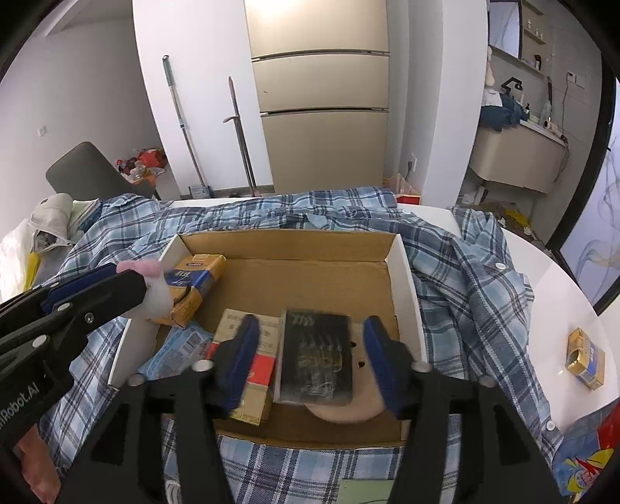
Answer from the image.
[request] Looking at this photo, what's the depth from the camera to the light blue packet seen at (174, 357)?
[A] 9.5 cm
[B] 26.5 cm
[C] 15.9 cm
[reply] C
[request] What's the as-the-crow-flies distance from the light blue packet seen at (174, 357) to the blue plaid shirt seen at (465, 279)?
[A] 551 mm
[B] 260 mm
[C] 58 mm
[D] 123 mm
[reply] B
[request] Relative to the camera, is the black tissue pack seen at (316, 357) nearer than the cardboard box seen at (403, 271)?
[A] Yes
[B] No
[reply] A
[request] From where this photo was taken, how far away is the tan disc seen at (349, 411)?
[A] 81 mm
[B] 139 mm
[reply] B
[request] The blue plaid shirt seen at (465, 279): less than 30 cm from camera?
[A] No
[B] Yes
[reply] B
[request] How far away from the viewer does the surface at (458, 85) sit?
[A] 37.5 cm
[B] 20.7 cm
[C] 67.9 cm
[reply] C
